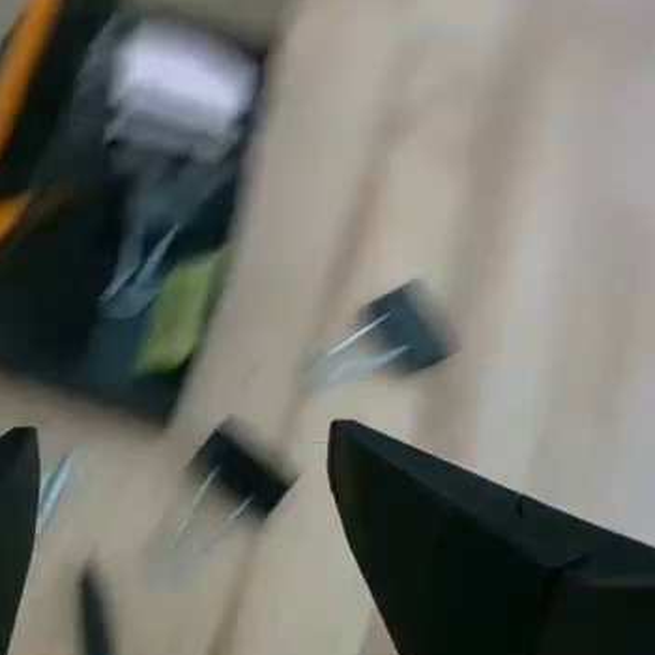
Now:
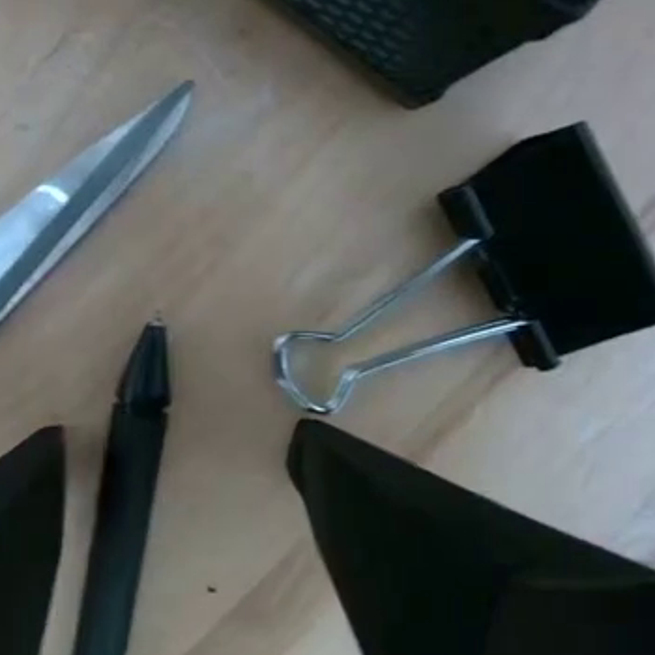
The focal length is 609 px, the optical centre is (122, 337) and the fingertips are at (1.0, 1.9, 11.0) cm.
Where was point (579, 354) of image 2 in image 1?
[282, 512]
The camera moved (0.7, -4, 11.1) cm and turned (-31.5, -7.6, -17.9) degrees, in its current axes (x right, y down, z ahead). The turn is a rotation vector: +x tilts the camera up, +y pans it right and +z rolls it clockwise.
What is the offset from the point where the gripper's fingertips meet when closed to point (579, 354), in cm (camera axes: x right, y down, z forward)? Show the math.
Same point in image 1: (282, 512)
Lens distortion: small
Without the rotation = (282, 512) rotated by (31.5, 7.6, 17.9) degrees = (357, 229)
Shift in x = 357 - 579 = -222 px
Pixels from centre = 357 - 122 = 235 px
Depth = (focal length * move right - pixels from centre * move ahead) / shift = (609 * 0.7 - 235 * 11.1) / (-222) = (426.3 - 2608.5) / (-222) = -2182.2 / (-222) = 9.8 cm
Right of the camera = (x - centre x) * depth / focal length = (579 - 122) * 9.8 / 609 = 7.4 cm
Down from the camera = (y - centre y) * depth / focal length = (354 - 337) * 9.8 / 609 = 0.3 cm
From the fingertips = (right, down, depth) - fingertips = (7.4, 0.3, 9.8) - (1.0, 1.9, 11.0) = (6.4, -1.6, -1.2) cm
Between the fingers? no
